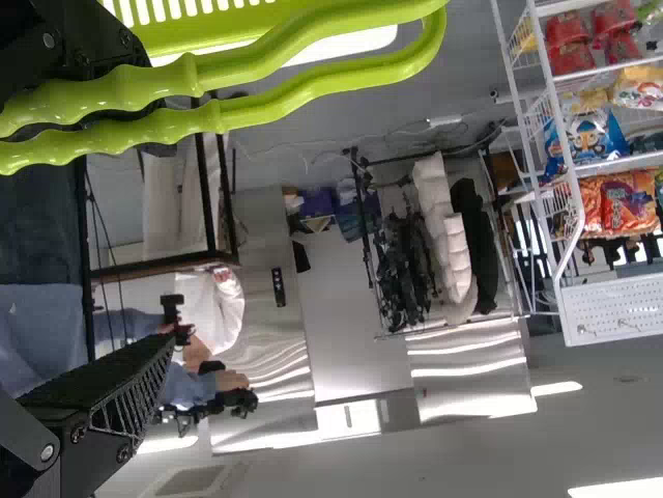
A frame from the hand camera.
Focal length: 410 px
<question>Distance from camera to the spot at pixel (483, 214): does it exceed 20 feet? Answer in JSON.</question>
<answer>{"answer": false}</answer>
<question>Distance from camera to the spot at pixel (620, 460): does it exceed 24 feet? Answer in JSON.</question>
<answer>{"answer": false}</answer>
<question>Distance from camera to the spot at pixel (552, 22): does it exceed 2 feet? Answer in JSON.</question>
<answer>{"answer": true}</answer>
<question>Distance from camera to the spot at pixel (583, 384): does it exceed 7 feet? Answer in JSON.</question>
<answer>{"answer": true}</answer>
